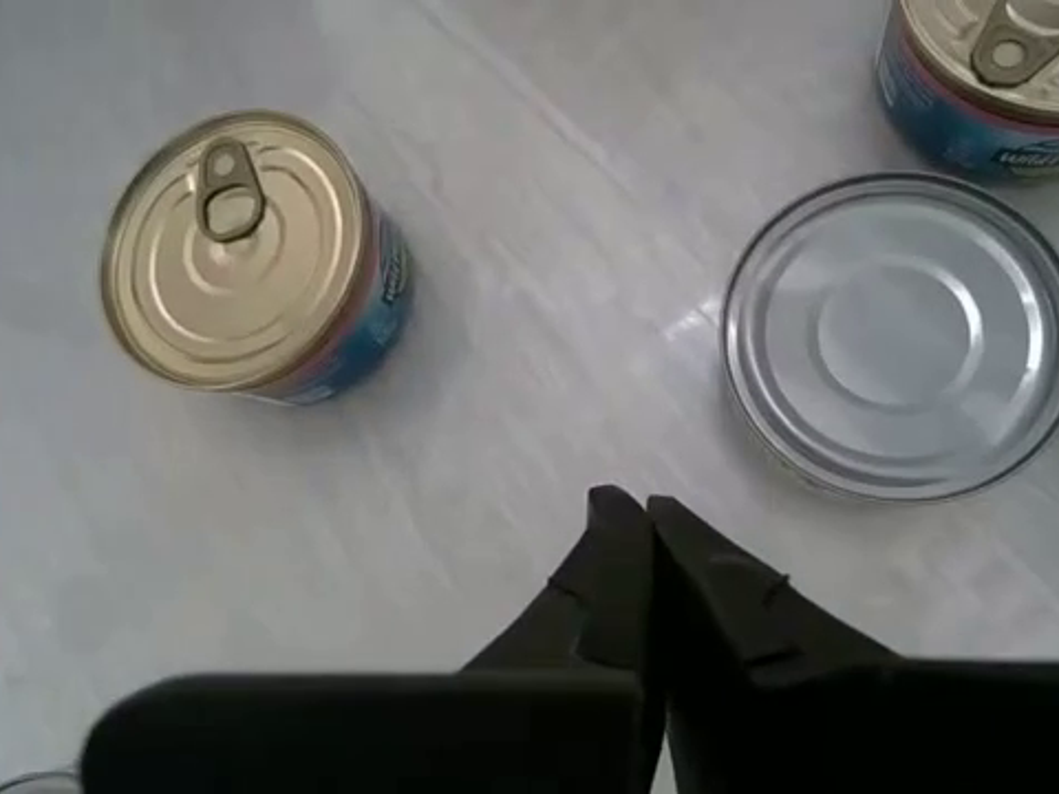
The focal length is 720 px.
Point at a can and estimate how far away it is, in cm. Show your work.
Location: (254, 256)
Edge pixels: (108, 231), (409, 278)
Apparent size = sqrt((409 - 108)^2 + (278 - 231)^2) = 305 px
Physical size ≈ 9.4 cm
Distance = focal length * physical size / apparent size = 720 * 9.4 / 305 = 22.2 cm
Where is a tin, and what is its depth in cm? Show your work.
Location: (903, 338)
Edge pixels: (903, 175), (903, 501)
Apparent size = 501 - 175 = 326 px
Physical size ≈ 8.4 cm
Distance = focal length * physical size / apparent size = 720 * 8.4 / 326 = 18.6 cm
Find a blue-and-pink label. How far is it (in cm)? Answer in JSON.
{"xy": [996, 146], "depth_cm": 18.9}
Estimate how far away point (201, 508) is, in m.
0.25
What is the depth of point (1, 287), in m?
0.29
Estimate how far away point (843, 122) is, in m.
0.23
